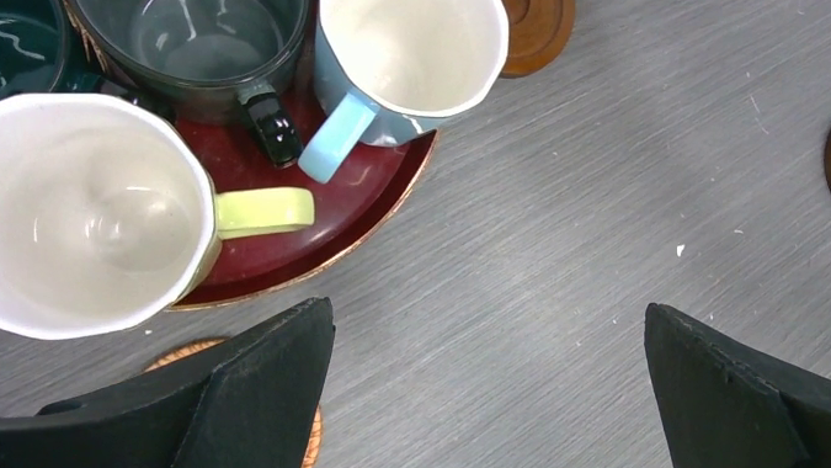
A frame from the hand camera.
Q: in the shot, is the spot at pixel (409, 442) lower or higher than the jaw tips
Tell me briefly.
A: In the shot, the spot at pixel (409, 442) appears lower than the jaw tips.
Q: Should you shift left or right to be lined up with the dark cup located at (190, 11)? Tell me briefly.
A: Looks like left.
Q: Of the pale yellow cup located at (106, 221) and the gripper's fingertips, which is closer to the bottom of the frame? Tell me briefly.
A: The gripper's fingertips are nearer the bottom of the frame than the pale yellow cup located at (106, 221).
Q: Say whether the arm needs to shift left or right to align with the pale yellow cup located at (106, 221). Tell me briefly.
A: left
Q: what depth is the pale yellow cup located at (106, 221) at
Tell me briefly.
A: Approximately 26.3cm.
